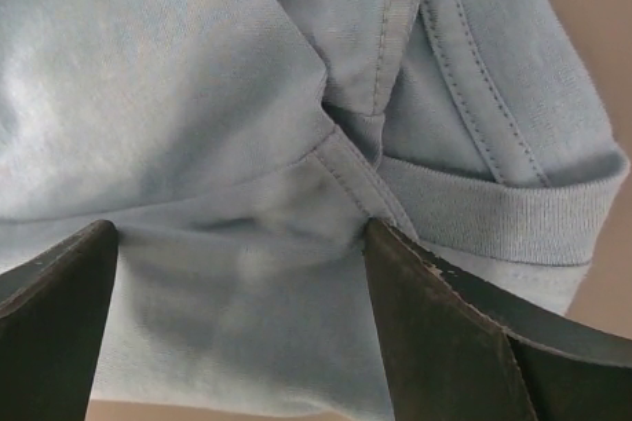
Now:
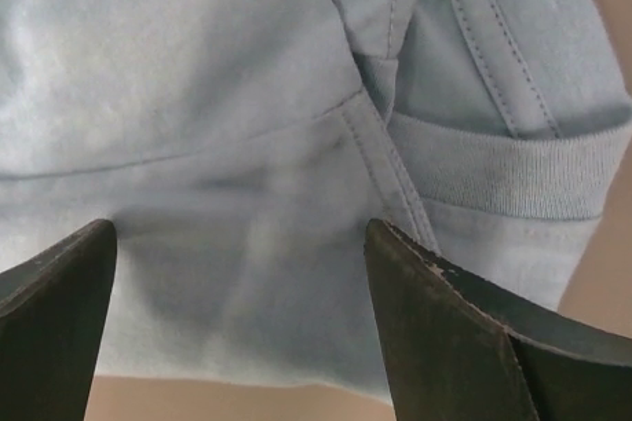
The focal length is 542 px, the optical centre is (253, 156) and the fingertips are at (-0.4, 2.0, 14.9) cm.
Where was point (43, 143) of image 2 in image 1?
[39, 190]
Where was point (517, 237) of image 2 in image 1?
[506, 279]
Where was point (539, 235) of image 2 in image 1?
[528, 279]
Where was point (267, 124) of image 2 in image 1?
[254, 171]
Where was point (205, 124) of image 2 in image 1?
[194, 172]
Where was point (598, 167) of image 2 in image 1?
[588, 215]
